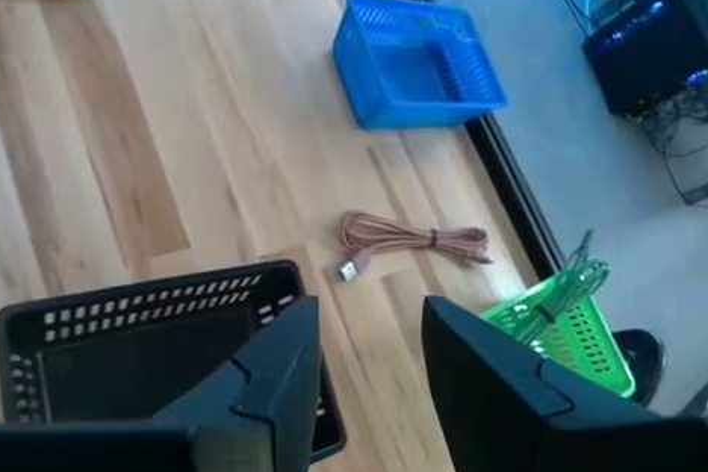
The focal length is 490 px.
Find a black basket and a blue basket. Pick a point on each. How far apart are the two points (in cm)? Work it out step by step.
Black basket: pixel (91, 344), depth ≈ 27.8 cm
Blue basket: pixel (415, 68), depth ≈ 50.0 cm
Difference in the image plane ≈ 32.0 cm
Depth difference = 50.0 - 27.8 = 22.2 cm
Straight-line distance = sqrt(difference in the image plane^2 + depth difference^2) = sqrt(32.0^2 + 22.2^2) = 38.9 cm
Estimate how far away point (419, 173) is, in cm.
46.4
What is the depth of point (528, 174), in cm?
207.8
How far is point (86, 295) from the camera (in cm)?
23.8
